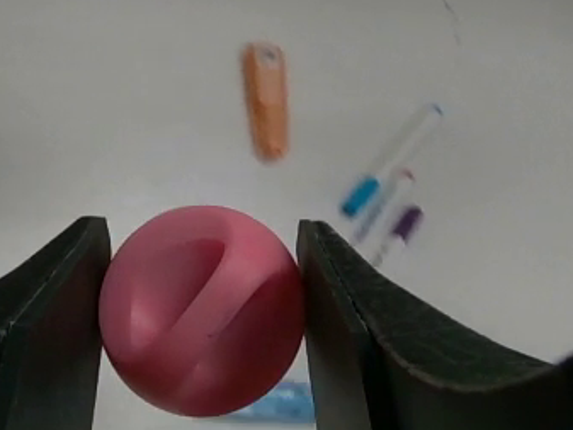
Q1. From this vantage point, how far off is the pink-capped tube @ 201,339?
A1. 0.12 m or so.

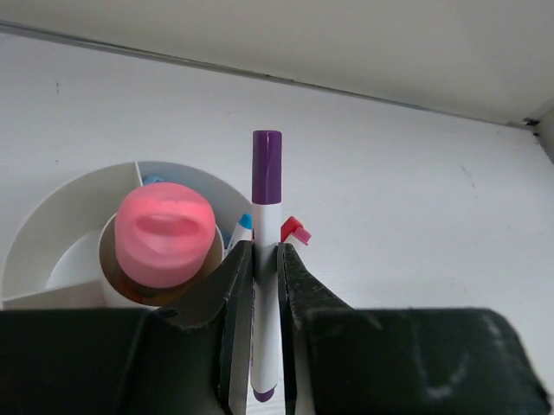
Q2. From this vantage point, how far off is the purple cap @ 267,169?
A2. 0.14 m or so.

